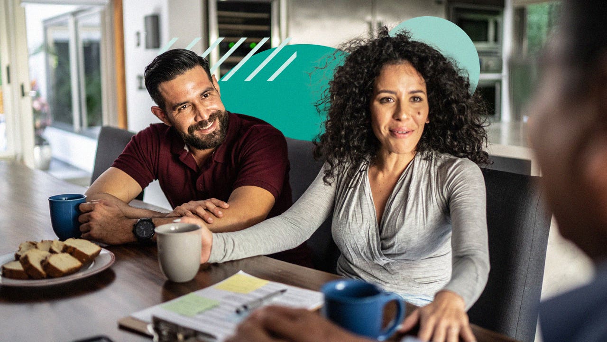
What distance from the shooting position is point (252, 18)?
385 cm

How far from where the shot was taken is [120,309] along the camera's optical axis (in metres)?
0.96

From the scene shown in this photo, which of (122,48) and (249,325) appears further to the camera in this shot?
(122,48)

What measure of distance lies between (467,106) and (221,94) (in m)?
2.19

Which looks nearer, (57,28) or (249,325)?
(249,325)

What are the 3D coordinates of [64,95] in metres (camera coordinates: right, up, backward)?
(-3.02, 0.95, -6.66)

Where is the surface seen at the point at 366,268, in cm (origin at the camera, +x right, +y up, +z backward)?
(18, -27, -146)

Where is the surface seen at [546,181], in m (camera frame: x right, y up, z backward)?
(0.24, -0.01, -0.53)

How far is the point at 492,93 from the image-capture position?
4297 millimetres

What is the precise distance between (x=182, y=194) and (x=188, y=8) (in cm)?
245

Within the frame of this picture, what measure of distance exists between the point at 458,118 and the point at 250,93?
2.04 meters

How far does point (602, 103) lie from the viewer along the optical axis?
1.51 feet

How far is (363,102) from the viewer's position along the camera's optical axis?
1.60m

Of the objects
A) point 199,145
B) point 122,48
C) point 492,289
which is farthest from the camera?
point 122,48

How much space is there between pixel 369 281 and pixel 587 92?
1.05m

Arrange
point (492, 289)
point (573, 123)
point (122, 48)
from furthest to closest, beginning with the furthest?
point (122, 48), point (492, 289), point (573, 123)

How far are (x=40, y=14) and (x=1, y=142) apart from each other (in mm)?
2103

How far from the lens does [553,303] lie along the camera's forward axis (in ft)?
1.69

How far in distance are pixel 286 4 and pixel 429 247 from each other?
2.81 metres

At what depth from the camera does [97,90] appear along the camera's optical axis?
6.14 metres

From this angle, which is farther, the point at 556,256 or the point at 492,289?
the point at 556,256

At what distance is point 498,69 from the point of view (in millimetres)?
4199

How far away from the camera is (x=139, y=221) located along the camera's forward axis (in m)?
1.39
